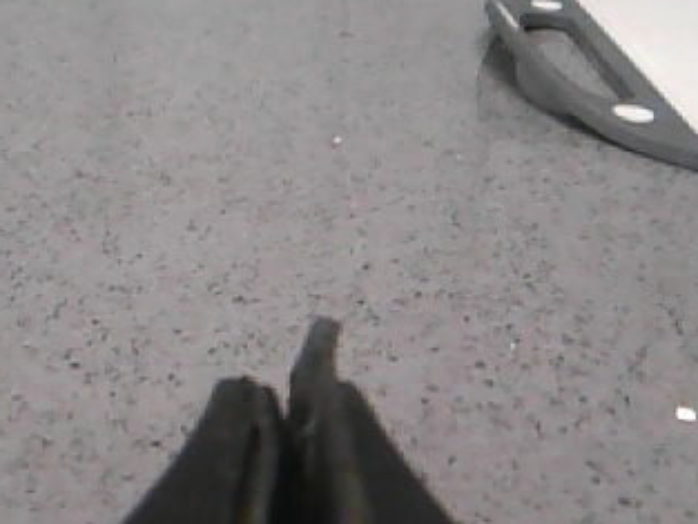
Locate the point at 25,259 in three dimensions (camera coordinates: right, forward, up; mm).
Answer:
(-92, 310, 1)

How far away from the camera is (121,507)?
22.2cm

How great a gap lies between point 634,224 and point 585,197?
0.070 ft

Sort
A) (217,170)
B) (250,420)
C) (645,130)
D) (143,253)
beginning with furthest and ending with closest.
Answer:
(645,130) > (217,170) > (143,253) > (250,420)

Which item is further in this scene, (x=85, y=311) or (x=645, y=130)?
(x=645, y=130)

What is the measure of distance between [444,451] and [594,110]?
8.13 inches

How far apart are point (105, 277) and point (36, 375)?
0.048 meters

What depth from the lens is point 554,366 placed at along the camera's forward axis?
276mm

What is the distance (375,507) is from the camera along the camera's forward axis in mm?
92

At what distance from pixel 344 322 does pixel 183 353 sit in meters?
0.044

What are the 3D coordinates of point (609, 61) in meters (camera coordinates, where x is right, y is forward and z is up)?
(0.112, 0.475, 0.087)

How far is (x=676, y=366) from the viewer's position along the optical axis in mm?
279

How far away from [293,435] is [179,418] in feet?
0.437

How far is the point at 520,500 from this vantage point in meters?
0.232

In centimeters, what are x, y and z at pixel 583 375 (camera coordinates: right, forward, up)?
(5.7, 27.3, -2.8)

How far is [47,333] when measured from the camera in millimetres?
276

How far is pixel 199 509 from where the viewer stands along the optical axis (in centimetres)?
9.0

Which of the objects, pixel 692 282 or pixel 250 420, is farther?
pixel 692 282

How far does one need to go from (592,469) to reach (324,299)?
8.9cm

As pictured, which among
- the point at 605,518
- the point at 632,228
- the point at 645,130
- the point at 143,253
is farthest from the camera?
the point at 645,130

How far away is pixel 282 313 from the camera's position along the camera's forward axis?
0.291 meters

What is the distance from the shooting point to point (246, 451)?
104 millimetres

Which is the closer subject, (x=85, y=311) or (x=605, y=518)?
(x=605, y=518)
